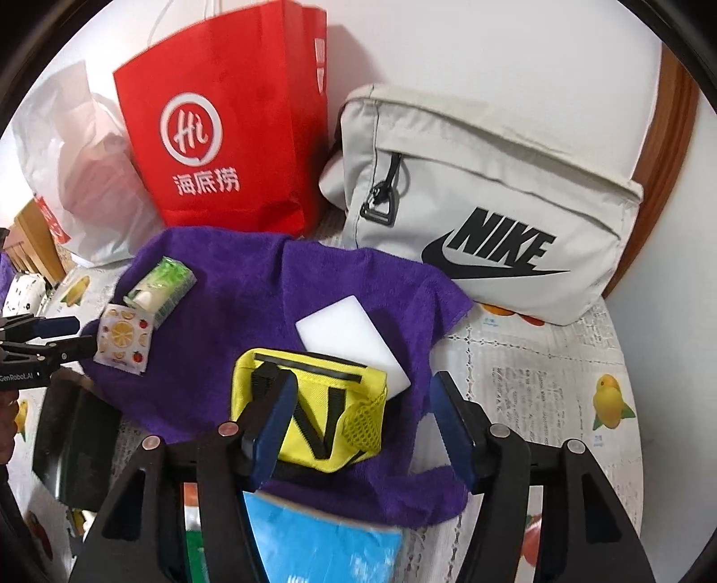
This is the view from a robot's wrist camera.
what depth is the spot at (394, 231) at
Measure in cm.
24 centimetres
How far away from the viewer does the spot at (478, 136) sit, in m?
0.18 metres
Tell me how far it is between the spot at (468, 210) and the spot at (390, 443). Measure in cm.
18 centimetres
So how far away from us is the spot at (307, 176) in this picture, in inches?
10 inches
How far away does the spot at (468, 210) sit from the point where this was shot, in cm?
20 centimetres
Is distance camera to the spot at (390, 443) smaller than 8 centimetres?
No
